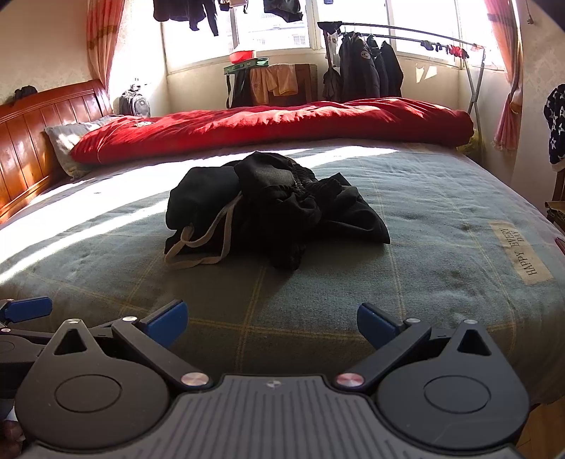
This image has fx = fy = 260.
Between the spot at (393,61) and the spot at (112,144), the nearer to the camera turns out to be the spot at (112,144).
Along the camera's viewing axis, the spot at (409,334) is 7.6 cm out.
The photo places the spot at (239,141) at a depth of 88.6 cm.
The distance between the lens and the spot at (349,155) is 68.2 cm.
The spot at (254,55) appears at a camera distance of 169.3 cm.
